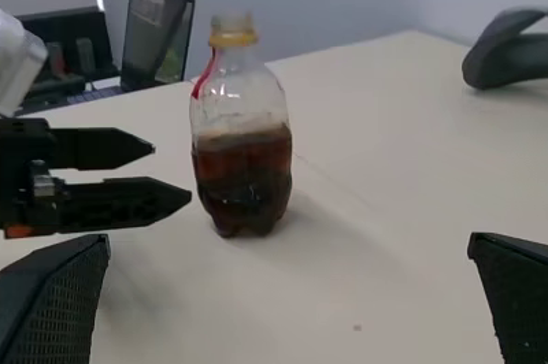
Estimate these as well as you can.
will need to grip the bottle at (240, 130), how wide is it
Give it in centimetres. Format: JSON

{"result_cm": 6.6}

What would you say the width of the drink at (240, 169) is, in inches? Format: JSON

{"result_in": 2.7}

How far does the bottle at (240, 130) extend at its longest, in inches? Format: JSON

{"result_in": 5.8}

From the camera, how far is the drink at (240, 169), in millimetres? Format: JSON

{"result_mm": 365}

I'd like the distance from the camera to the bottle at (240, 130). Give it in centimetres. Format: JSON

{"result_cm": 35.5}

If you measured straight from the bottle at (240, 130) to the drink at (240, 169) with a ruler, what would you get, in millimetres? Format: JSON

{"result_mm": 27}

